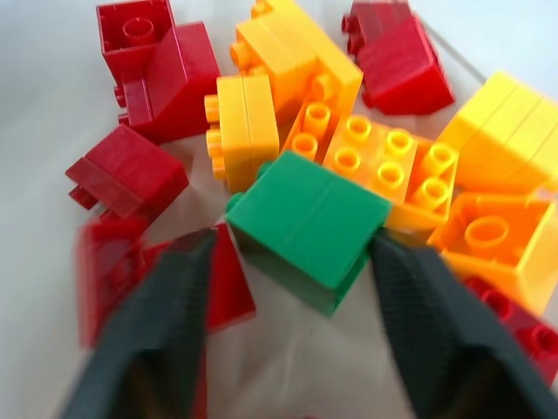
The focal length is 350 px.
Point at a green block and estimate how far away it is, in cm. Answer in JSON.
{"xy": [310, 227], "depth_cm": 9.2}
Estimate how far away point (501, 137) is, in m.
0.111
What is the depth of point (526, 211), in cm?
10.1
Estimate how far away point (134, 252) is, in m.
0.099
